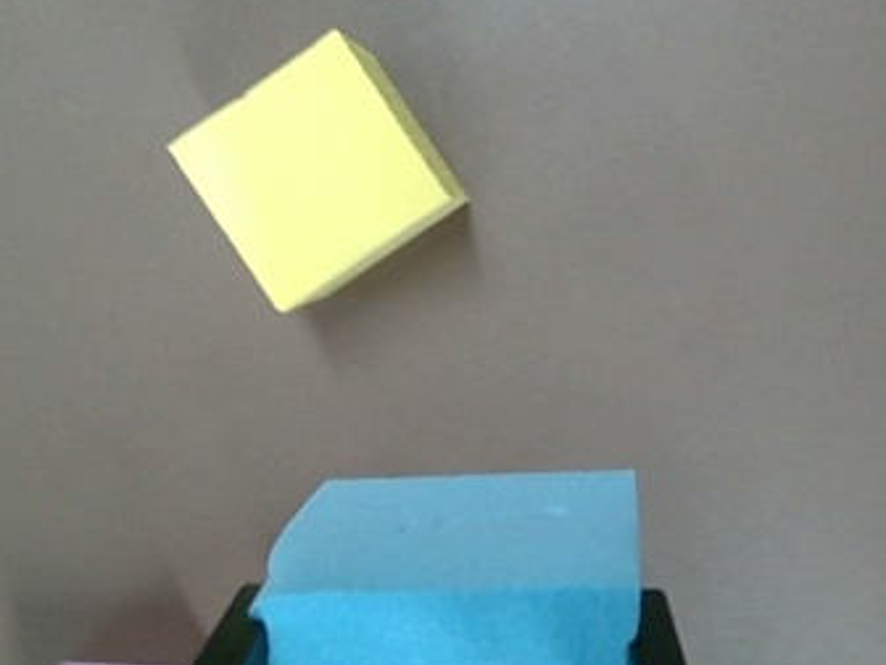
- Determine whether the yellow cube is narrower than 10 centimeters.
= yes
